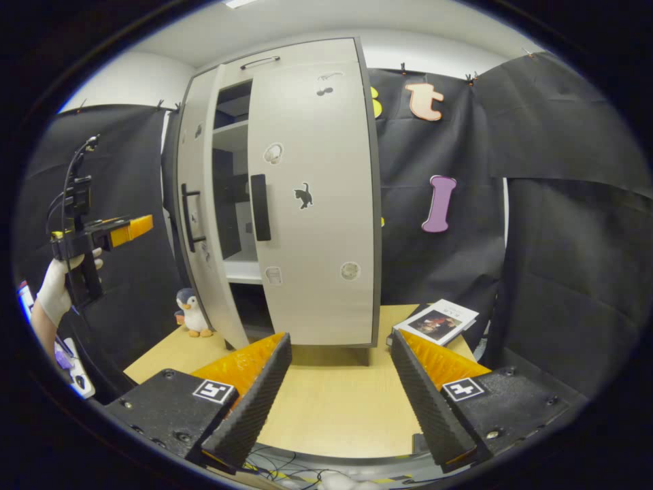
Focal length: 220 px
Euclidean the tall pale grey cabinet located at (281,190)–the light wooden tabletop located at (335,401) (cm) = 56
closer one (the point at (189,265), the light wooden tabletop located at (335,401)) = light wooden tabletop located at (335,401)
the tall pale grey cabinet located at (281,190) distance from viewpoint (cm) = 39
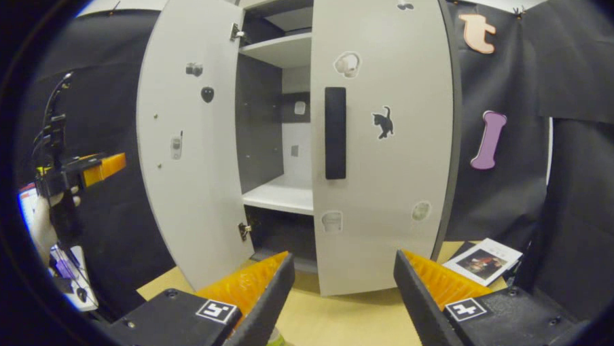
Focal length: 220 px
Euclidean the booklet located at (484,260)–the point at (420,304) (cm) = 60
closer one (the booklet located at (484,260), the point at (341,160)) = point at (341,160)
the point at (420,304) distance from viewpoint (cm) = 8
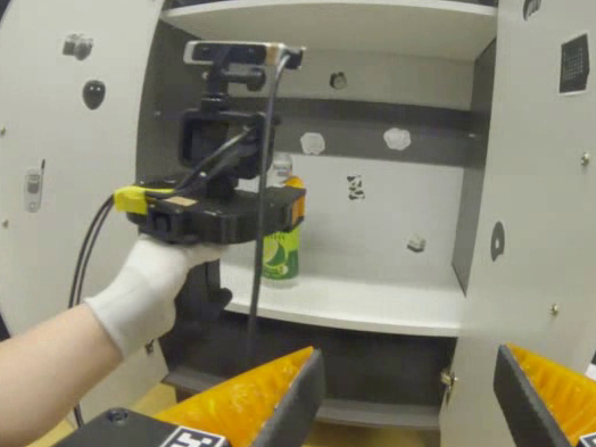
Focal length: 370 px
Euclidean the point at (503,18)–the bottle located at (280,254) (cm) = 44
closer one (the point at (503,18), the bottle located at (280,254)) = point at (503,18)
the point at (424,182) distance from viewpoint (cm) = 56
